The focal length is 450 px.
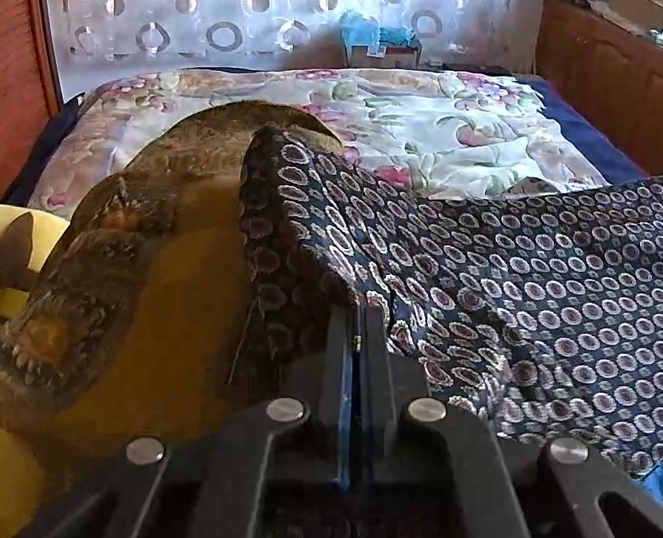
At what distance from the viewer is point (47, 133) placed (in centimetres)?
89.4

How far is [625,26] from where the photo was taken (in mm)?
1305

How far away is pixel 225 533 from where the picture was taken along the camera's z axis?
0.055m

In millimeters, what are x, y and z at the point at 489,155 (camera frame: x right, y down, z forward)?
(356, -249, 953)

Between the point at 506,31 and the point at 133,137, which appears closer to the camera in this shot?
the point at 133,137

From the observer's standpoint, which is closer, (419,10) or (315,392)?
(315,392)

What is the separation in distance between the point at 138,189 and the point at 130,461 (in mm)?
249

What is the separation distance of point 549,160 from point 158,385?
3.333ft

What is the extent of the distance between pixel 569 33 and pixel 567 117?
0.874 meters

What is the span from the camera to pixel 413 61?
1674 millimetres

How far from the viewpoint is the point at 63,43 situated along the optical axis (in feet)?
5.150

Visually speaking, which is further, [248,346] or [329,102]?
[329,102]

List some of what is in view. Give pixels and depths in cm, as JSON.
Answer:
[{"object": "floral cover", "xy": [436, 133], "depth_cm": 103.1}, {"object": "brown-gold patterned cushion", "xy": [127, 288], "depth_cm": 22.2}]

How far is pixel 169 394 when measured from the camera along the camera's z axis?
0.174 m

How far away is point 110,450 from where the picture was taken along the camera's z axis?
151 mm

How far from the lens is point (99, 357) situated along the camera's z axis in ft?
0.622

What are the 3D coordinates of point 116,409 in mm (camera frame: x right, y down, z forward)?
(-89, 60, 167)

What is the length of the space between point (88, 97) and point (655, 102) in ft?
6.146
